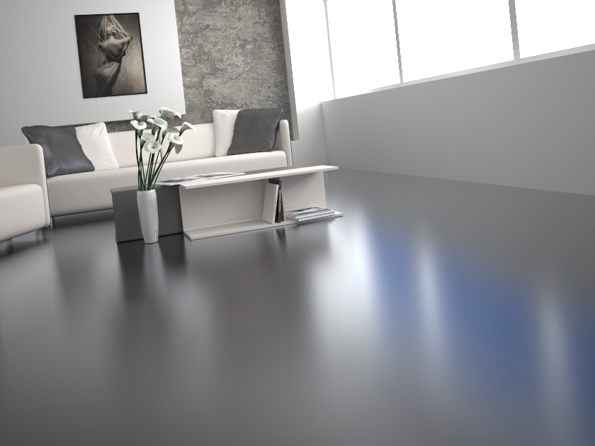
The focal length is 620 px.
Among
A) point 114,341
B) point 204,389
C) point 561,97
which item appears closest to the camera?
point 204,389

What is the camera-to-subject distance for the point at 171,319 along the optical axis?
86.1 inches

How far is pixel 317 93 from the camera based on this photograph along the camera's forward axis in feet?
27.0

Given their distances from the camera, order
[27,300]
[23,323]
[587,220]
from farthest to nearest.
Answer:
[587,220] → [27,300] → [23,323]

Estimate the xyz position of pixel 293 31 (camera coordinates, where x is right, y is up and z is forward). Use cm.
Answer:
(-6, 253, 802)

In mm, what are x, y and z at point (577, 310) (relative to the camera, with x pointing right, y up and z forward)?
(805, -249, 1822)

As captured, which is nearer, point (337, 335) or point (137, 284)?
point (337, 335)

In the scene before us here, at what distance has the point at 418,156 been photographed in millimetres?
5830

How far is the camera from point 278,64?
27.3 ft

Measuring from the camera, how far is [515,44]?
4.48 meters

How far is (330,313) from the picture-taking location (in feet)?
6.73

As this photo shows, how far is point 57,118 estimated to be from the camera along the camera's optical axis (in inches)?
290

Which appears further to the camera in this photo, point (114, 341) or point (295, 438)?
point (114, 341)

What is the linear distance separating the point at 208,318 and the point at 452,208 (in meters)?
2.13

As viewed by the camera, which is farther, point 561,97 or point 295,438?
point 561,97

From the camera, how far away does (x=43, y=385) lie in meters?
1.73

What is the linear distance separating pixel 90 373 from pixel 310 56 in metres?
6.91

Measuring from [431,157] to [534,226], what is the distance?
2630mm

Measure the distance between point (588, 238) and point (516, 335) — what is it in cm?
121

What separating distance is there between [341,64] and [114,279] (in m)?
6.04

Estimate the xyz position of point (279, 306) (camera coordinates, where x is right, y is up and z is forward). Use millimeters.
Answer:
(-60, -281, 2190)

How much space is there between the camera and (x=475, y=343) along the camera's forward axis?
167 cm

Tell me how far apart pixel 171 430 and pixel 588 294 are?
131cm
